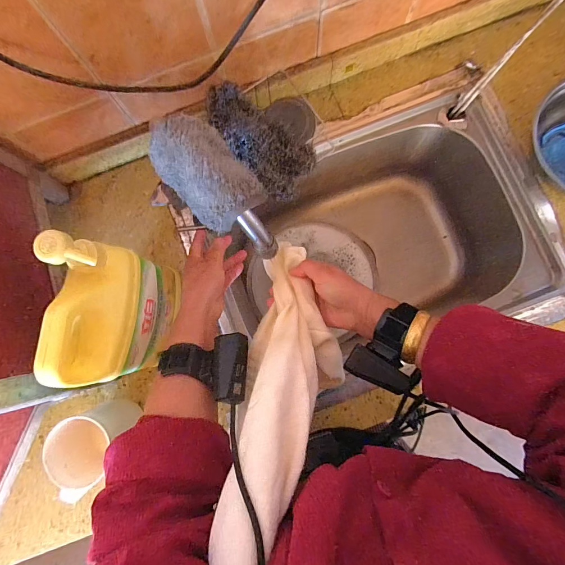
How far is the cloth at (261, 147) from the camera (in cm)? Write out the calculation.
Endpoints: (207, 93), (310, 172)
Real size ~ 16.1 cm
Apparent size = sqrt((310 - 207)**2 + (172 - 93)**2) = 130 px
Focal length ~ 320 px
Distance from the camera = focal length * real size / apparent size = 320 * 16.1 / 130 = 39.6 cm
